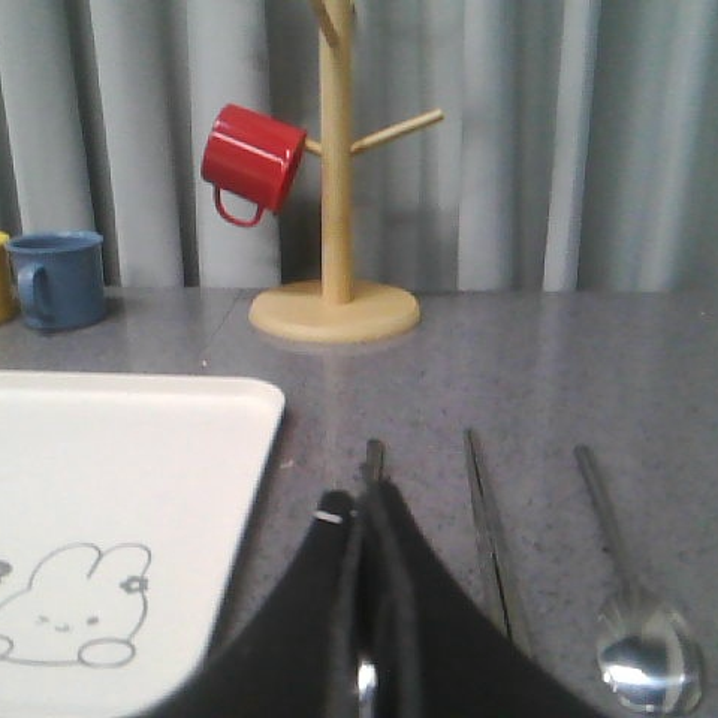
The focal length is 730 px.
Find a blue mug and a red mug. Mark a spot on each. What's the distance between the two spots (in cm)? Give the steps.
Blue mug: pixel (57, 265), depth ≈ 59.9 cm
Red mug: pixel (253, 150), depth ≈ 59.1 cm
Offset across the image ≈ 18.4 cm
Depth offset = 59.9 − 59.1 = 0.8 cm
Distance = √(offset across the image² + depth offset²) = √(18.4² + 0.8²) = 18.4 cm
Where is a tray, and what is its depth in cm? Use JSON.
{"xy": [63, 512], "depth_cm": 35.4}
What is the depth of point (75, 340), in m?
0.59
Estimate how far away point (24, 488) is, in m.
0.37
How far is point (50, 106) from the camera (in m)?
0.69
